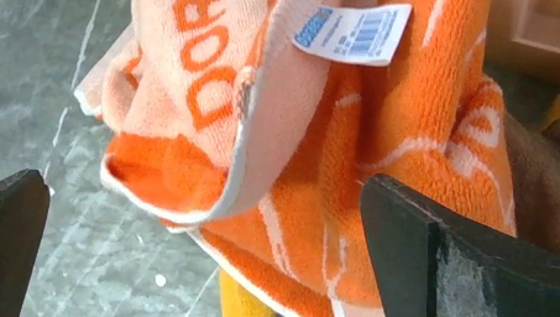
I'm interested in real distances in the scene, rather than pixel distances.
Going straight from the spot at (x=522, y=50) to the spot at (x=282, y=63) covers fourteen centimetres.
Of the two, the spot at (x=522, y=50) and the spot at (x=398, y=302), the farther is the spot at (x=522, y=50).
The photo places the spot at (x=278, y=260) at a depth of twenty-four centimetres.
